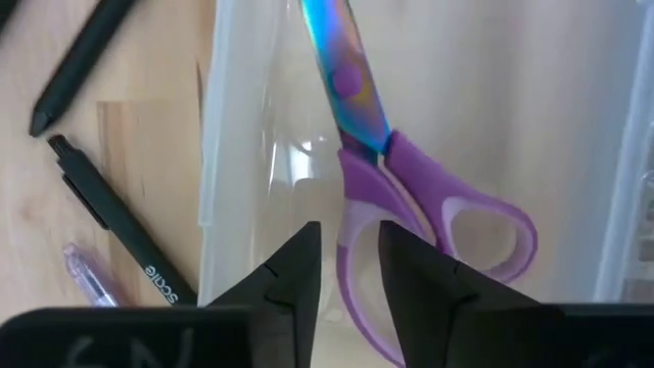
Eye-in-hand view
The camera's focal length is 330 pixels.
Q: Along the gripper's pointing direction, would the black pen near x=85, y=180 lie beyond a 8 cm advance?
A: No.
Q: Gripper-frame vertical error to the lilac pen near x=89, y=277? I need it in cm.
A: Down: 3.1 cm.
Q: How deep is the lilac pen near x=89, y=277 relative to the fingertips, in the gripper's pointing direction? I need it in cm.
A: 2.1 cm.
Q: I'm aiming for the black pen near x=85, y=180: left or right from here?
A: Left.
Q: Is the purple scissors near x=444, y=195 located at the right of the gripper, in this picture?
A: Yes.
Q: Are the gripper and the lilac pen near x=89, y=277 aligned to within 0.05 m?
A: No.
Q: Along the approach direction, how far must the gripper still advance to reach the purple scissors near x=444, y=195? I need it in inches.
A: 0.4 in.
